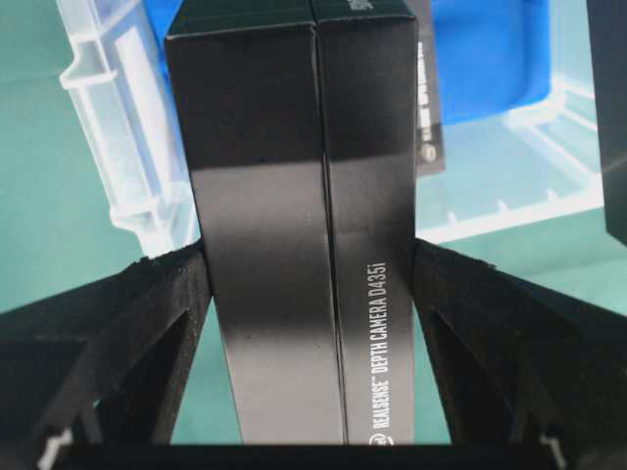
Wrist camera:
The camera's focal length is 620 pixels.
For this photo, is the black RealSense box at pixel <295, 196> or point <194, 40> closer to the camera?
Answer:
point <194, 40>
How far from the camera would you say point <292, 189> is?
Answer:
0.142 metres
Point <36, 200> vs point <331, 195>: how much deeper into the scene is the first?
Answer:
0.335 metres
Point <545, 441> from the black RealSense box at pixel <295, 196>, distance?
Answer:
0.077 metres
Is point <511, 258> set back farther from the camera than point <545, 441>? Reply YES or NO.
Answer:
YES
